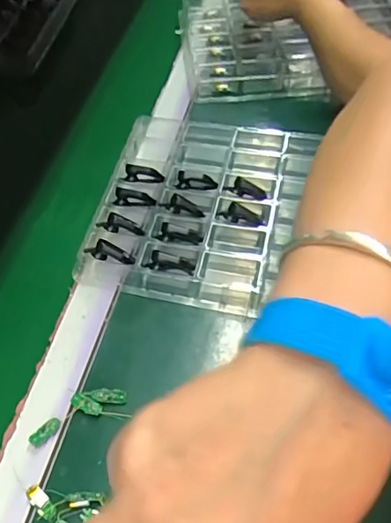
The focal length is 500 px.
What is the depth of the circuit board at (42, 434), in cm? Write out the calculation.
Edge pixels: (30, 445), (60, 420)
Actual size ≈ 3.1 cm
Apparent size = √((60 - 30)² + (445 - 420)²) = 39 px
Distance = focal length × actual size / apparent size = 500 × 3.1 / 39 = 39.7 cm
